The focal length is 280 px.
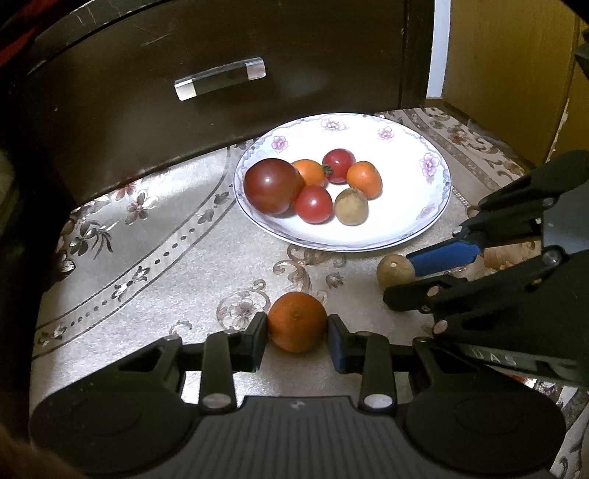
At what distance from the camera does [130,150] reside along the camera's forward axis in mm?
249

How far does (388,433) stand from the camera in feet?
0.148

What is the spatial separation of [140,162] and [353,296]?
26.9cm

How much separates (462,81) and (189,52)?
822 mm

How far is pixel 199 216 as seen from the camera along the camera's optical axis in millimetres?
239

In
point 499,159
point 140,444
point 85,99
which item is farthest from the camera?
point 499,159

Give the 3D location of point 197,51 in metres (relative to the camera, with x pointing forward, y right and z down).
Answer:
(0.197, -0.095, -0.196)

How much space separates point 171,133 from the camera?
25.6cm

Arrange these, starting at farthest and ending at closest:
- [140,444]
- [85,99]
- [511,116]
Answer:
[511,116], [85,99], [140,444]

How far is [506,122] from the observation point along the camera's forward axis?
1.731 ft

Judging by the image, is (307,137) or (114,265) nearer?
(114,265)

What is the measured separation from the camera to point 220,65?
21.8 cm

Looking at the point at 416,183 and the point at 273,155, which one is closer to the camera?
the point at 416,183

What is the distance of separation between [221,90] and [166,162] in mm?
103

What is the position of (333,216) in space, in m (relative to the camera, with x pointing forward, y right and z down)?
(0.211, 0.029, -0.030)

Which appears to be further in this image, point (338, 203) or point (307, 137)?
point (307, 137)

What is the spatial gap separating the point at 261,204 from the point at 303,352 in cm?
10.4

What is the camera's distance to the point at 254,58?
22.2cm

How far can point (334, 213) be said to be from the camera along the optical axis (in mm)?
213

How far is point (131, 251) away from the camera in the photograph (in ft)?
0.727

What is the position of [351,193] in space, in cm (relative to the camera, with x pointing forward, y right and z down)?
(19.2, 3.9, -4.5)

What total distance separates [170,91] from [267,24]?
11.8cm

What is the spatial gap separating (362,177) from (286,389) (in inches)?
6.29
